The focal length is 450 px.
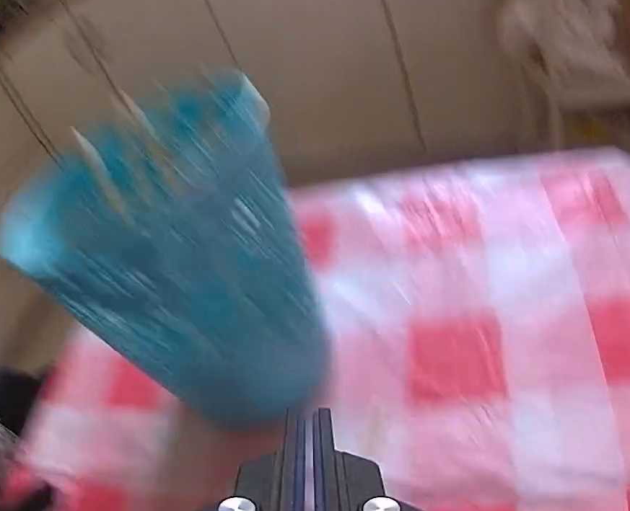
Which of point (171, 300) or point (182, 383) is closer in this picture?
point (171, 300)

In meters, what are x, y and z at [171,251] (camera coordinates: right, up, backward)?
(-0.049, 0.002, -0.145)

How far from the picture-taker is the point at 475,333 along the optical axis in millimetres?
243

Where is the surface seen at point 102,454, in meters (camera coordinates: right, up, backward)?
(-0.151, -0.135, -0.262)

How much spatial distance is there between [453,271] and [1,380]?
90.2 cm

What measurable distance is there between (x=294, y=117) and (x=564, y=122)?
64.1 cm

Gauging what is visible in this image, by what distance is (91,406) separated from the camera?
0.30m

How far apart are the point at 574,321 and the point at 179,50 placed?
1.05m

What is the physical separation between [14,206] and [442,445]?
1.38 meters

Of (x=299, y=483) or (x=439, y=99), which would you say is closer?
(x=299, y=483)

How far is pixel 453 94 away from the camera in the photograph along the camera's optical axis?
920 mm

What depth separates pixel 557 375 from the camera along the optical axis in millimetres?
205

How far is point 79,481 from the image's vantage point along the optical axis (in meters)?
0.25

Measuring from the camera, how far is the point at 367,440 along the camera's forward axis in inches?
8.61

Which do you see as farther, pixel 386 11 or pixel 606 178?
pixel 386 11

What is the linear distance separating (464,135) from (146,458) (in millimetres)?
968

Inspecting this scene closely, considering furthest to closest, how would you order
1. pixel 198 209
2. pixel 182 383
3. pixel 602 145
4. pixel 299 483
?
1. pixel 602 145
2. pixel 182 383
3. pixel 198 209
4. pixel 299 483

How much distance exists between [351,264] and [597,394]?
18.8 centimetres

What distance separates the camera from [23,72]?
105.9cm

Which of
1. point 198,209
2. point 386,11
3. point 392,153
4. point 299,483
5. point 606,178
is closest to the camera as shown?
point 299,483

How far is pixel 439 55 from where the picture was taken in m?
0.86

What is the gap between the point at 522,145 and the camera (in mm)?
867

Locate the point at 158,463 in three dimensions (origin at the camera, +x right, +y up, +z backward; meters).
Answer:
(-0.100, -0.130, -0.246)
